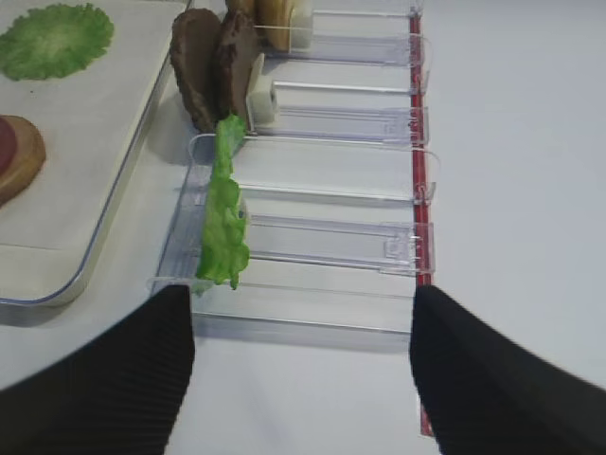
Question: How far apart are the point at (447,136) and the point at (472,305) in real space, point to point? A rough figure will do.
Answer: About 149 millimeters apart.

Question: The point at (447,136) closer than the point at (472,305)? Answer yes or no.
Answer: no

Question: How far away does the point at (10,45) sit from the point where this was shot? A rough figure will do.
Answer: Estimated at 458 millimeters.

